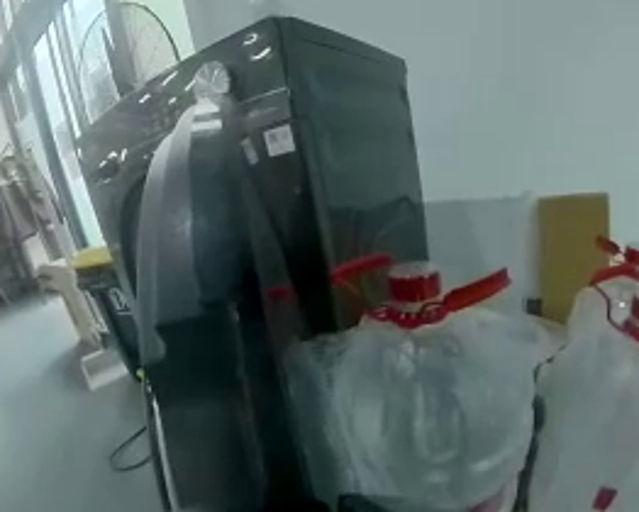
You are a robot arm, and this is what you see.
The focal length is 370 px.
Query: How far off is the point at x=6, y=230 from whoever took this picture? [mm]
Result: 2937 mm
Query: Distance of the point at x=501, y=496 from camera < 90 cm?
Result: yes
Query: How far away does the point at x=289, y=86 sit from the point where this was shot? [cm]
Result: 44.3 cm
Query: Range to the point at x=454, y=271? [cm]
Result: 97.9 cm
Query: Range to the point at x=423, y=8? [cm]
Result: 98.8 cm
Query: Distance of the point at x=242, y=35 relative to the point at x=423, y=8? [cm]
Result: 80.7 cm
